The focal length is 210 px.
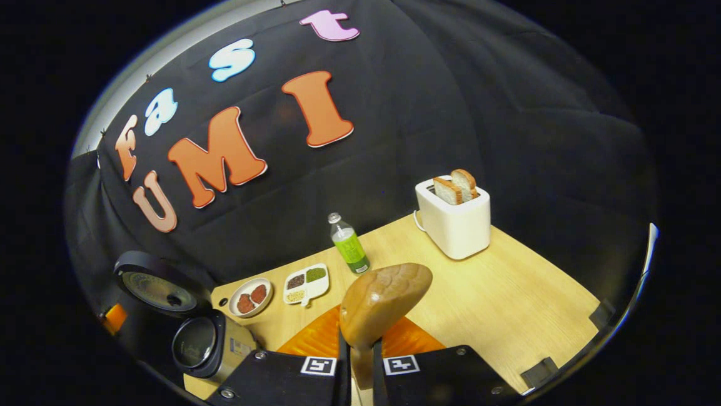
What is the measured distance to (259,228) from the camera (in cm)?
68.3

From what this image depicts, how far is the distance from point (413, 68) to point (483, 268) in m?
0.771

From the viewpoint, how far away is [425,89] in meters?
0.603

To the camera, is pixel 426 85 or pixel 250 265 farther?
pixel 250 265

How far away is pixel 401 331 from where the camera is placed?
0.093 meters

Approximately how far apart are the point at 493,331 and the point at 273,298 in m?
0.627

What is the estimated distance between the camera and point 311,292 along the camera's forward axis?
0.507 m

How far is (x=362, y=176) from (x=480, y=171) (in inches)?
20.67

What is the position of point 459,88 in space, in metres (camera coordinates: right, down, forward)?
(0.394, -0.526, 0.606)

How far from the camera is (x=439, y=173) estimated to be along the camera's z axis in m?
0.731

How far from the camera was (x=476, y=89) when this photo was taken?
53.9 centimetres

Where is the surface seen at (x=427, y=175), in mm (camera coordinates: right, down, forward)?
(253, -120, 725)

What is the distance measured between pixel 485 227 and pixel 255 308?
2.263 feet

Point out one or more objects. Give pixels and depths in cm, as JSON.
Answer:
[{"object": "green bottle", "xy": [349, 245], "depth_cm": 47.9}, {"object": "white toaster", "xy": [456, 218], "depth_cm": 38.1}, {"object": "small round plate", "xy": [250, 296], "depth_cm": 55.7}]

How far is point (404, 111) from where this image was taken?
0.626 metres

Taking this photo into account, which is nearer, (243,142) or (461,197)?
(461,197)

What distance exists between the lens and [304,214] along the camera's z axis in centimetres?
69.7

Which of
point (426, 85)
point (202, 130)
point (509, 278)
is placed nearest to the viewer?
point (509, 278)
